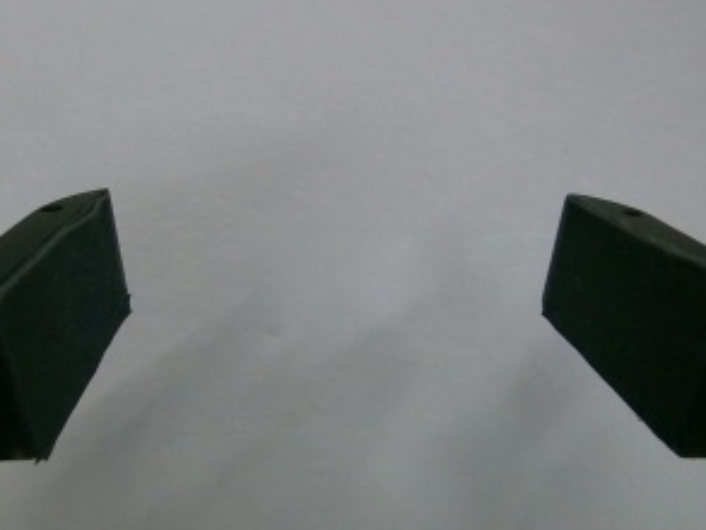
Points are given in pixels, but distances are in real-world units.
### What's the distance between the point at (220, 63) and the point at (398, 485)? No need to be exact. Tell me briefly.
~14 cm

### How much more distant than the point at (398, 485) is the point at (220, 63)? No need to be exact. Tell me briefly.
Looks like 6 cm.

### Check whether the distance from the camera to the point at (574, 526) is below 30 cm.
Yes.

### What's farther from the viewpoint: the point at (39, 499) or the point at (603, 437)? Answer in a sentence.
The point at (603, 437) is the more distant one.

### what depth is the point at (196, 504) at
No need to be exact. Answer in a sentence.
It's about 10 cm away.

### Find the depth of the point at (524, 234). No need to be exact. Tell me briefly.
About 15 cm.

